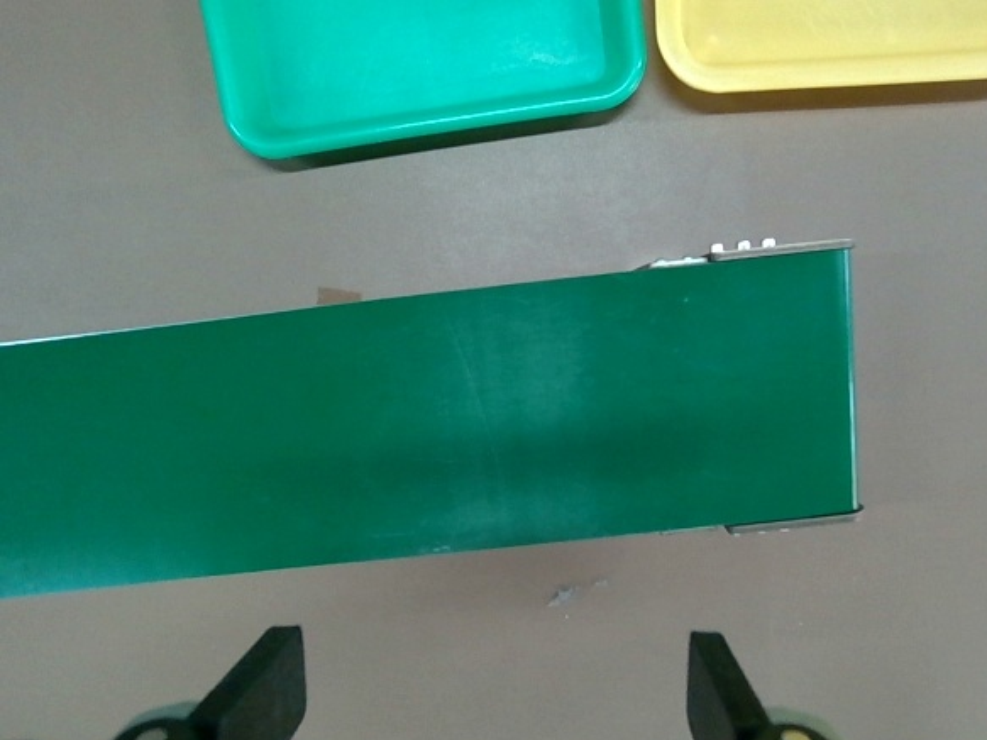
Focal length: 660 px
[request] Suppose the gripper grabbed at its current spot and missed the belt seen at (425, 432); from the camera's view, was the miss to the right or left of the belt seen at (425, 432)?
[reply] Right
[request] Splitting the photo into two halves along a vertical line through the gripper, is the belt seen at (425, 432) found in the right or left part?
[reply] Left
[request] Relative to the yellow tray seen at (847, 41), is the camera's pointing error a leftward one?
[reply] Yes
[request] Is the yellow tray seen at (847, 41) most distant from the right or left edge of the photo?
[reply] Left
